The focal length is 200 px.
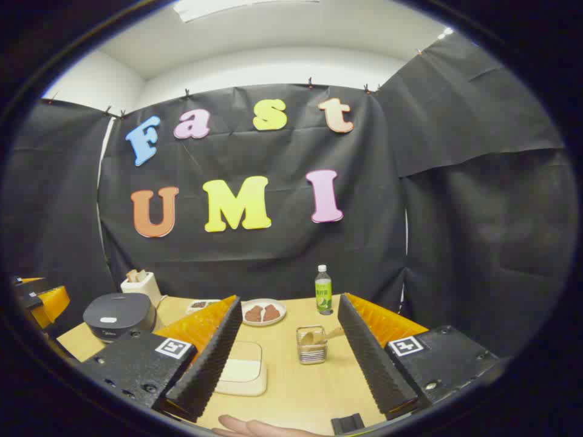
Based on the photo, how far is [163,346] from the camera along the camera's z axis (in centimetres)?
5.7

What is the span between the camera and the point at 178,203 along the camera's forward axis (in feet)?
3.136

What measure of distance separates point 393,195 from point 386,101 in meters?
0.729

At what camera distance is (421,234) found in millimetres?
880

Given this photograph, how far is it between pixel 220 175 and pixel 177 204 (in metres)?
0.310

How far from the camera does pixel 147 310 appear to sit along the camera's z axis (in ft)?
1.188

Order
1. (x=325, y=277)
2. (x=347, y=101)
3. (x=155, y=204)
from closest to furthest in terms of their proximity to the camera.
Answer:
(x=325, y=277) → (x=155, y=204) → (x=347, y=101)

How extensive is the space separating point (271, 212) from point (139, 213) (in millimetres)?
795

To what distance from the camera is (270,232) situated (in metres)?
0.998

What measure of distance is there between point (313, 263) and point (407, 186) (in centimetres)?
72.7

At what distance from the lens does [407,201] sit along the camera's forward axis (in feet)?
3.206

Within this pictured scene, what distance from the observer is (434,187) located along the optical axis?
0.760 meters

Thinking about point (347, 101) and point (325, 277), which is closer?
point (325, 277)

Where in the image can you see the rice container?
(243, 369)

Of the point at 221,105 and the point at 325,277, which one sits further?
the point at 221,105

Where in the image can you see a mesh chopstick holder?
[311,351]

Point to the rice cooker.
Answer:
(117, 315)

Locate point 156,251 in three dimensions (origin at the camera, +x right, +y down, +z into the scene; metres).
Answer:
(-0.784, 0.214, 0.918)

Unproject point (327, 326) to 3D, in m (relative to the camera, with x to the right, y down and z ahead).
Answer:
(0.132, 0.436, 0.589)

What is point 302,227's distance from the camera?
0.999 m
